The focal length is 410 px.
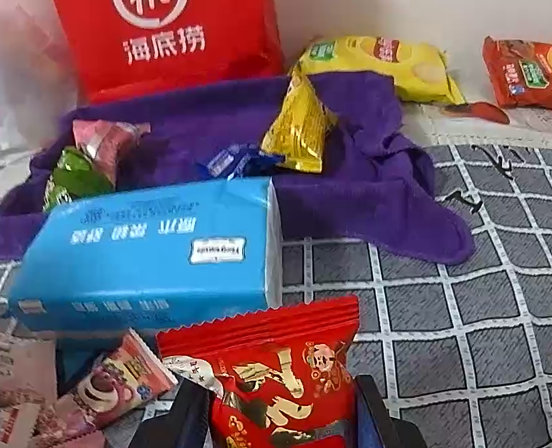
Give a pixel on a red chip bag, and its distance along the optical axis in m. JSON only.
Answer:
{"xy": [548, 77], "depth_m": 0.394}

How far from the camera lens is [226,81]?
1.383ft

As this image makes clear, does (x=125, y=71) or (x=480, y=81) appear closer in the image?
(x=125, y=71)

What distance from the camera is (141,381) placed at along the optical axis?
0.650ft

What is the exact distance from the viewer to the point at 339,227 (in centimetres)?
26.9

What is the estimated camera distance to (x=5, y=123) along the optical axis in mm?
419

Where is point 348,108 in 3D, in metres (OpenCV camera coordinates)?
(0.069, -0.114, 0.387)

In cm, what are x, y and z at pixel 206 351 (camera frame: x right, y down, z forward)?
(-1.8, 3.2, 9.9)

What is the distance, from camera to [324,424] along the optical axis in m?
0.094

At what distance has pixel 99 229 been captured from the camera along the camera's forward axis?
222mm

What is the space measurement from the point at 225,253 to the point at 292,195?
0.078 meters

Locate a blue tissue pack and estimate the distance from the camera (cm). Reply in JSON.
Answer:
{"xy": [151, 254], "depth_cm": 20.3}

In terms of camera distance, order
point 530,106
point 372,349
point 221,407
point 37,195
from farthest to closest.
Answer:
point 530,106 > point 37,195 > point 372,349 > point 221,407

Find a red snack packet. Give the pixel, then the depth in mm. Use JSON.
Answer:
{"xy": [282, 414], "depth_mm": 93}

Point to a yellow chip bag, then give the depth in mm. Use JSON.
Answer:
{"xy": [378, 64], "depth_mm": 415}

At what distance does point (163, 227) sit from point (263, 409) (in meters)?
0.141

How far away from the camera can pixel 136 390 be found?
195 millimetres

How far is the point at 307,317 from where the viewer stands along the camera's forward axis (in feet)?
0.347

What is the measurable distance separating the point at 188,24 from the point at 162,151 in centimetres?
13.9

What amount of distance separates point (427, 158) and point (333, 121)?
0.371 feet

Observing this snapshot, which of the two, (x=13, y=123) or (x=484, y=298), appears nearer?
(x=484, y=298)
